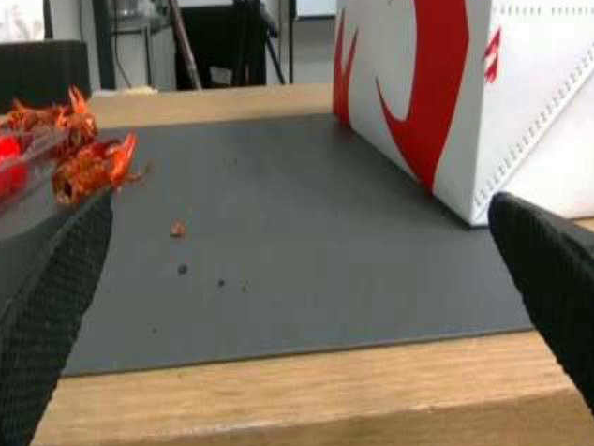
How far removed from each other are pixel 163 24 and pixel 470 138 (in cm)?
233.3

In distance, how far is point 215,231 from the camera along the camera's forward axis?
28.5 centimetres

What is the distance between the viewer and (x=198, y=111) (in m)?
0.622

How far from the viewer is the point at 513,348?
0.189 meters

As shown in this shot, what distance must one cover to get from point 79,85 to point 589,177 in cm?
69.1

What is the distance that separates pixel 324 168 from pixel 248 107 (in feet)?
0.918

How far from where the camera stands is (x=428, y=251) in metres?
0.258

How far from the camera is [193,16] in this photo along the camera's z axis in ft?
8.550

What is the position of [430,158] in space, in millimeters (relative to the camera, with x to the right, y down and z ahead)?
(92, -34, 320)

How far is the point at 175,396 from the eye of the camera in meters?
0.170

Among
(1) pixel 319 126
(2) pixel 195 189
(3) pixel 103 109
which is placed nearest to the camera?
(2) pixel 195 189

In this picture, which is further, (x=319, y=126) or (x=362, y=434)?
(x=319, y=126)

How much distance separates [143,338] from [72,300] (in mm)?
106

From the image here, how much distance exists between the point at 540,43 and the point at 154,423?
0.813 ft

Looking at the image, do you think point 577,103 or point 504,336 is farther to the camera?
point 577,103

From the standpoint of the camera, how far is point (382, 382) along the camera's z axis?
17.5 centimetres

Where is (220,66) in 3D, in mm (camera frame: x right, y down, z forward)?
(-459, -706, 2663)

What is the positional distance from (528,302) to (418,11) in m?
0.238

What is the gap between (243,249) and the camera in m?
0.265

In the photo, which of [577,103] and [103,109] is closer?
[577,103]

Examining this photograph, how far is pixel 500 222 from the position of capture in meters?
0.125

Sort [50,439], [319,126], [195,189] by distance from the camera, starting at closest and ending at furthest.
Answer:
[50,439], [195,189], [319,126]

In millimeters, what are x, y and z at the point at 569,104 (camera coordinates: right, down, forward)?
(158, -52, 272)
